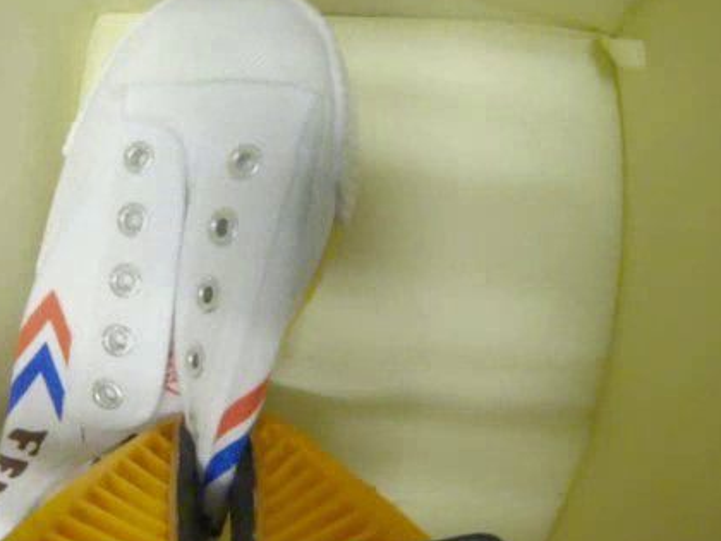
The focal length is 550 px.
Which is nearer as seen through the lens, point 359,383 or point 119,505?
point 119,505

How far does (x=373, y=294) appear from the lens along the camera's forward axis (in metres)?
0.178

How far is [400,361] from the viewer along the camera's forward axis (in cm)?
17.9

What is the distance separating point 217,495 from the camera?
0.383ft

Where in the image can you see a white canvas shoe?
[194,215]

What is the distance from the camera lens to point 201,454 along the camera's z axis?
0.122m

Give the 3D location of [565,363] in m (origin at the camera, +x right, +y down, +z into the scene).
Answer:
(0.072, 0.039, 0.180)

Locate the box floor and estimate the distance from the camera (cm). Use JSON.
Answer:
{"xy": [486, 267], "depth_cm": 17.8}

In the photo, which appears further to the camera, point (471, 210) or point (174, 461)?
point (471, 210)

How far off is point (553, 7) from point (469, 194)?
0.078 metres

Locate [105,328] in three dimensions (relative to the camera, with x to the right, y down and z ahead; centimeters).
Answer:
(-6.3, 1.9, 13.0)

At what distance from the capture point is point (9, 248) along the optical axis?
15.0cm

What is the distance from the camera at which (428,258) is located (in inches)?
6.99

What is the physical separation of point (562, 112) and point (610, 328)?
0.086 metres

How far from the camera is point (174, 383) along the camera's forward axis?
0.132 m

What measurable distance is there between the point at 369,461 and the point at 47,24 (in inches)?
7.79

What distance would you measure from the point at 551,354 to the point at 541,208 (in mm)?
56

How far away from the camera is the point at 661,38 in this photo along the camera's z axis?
0.138 meters

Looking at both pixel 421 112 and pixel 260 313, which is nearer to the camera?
pixel 260 313
